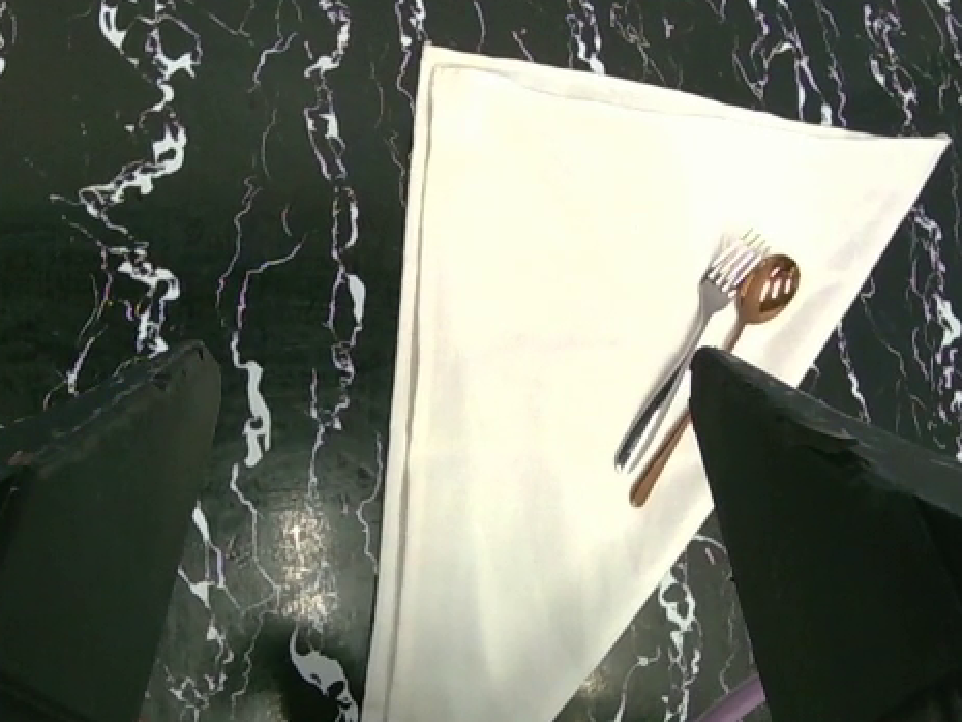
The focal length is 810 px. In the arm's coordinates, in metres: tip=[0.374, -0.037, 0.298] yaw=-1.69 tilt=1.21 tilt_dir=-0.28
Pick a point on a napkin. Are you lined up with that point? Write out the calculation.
Napkin: at (578, 197)
Spot straight below the gripper: (225, 456)
Offset right in the image ≈ 0.204 m
Offset up in the image ≈ 0.171 m
Image right, in the arm's axes = (cos(yaw), sin(yaw)) = (cos(-1.69), sin(-1.69)) = (-0.119, -0.993)
Image up, in the arm's axes = (-sin(yaw), cos(yaw)) = (0.993, -0.119)
Move = offset right × image right + offset up × image up = 0.204 × (-0.119, -0.993) + 0.171 × (0.993, -0.119) = (0.146, -0.223) m
Target = tip + move = (0.374, -0.037) + (0.146, -0.223) = (0.520, -0.260) m
Distance to move = √(0.146² + (-0.223)²) = 0.267 m
Lined up (within 0.02 m)? 0.267 ≥ 0.02, so no
